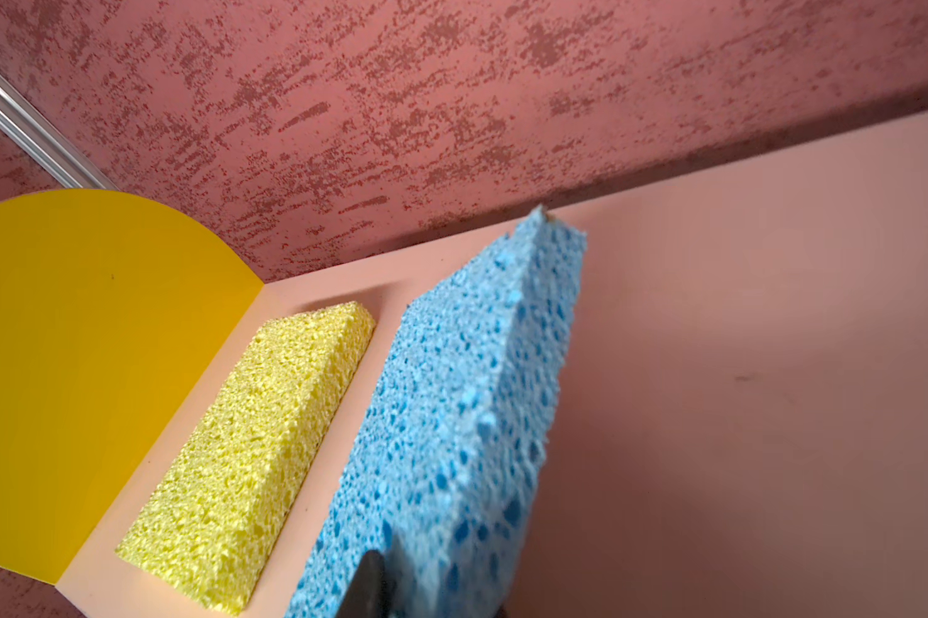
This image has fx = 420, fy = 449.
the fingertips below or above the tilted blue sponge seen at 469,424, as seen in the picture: Below
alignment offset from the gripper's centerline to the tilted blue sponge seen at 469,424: Right by 0.012 metres; up by 0.039 metres
